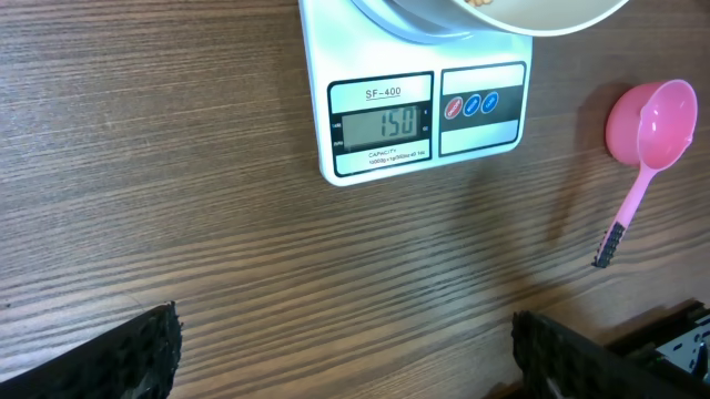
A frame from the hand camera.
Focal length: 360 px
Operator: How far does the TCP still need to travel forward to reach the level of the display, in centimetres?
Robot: 14.2
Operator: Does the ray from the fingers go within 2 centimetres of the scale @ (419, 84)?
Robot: No
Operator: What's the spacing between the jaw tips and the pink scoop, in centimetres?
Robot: 35.3
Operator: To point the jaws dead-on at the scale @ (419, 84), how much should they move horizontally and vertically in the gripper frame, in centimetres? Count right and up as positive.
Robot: 3.8, 4.0
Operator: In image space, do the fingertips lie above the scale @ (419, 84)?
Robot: No
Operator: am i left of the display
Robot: Yes
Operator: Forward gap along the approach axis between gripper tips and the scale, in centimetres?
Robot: 15.1
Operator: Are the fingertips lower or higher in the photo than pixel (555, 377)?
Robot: Higher
